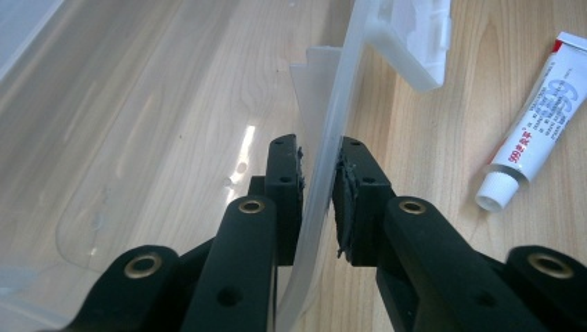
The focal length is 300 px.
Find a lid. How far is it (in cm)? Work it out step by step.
Position in the image: (500, 186)
Edge pixels: (487, 210), (506, 174)
Apparent size = sqrt((506 - 487)^2 + (210 - 174)^2) = 41 px
Physical size ≈ 2.1 cm
Distance = focal length * physical size / apparent size = 300 * 2.1 / 41 = 15.4 cm
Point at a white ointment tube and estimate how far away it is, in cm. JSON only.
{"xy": [560, 90], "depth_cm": 16.6}
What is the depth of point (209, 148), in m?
0.204
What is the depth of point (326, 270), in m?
0.161
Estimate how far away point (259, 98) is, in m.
0.216
